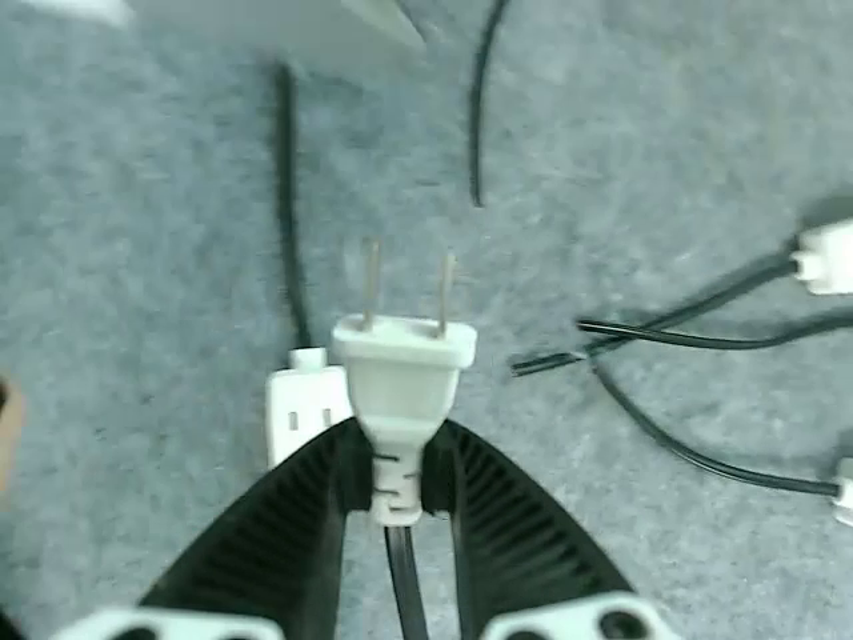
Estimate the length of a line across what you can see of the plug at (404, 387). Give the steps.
Actual span ≈ 2.3 cm
Opposite edges: (345, 367), (452, 403)
Span in the image = √((452 − 345)² + (403 − 367)²) = 113 px
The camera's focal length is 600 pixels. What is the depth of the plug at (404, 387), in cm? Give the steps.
Distance from the camera = focal length × actual span / span in the image = 600 × 2.3 / 113 = 12.2 cm
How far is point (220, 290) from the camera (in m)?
0.225
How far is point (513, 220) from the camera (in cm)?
24.0
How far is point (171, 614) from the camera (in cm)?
7.6
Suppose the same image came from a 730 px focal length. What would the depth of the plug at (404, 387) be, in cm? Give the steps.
Distance from the camera = focal length × actual span / span in the image = 730 × 2.3 / 113 = 14.9 cm
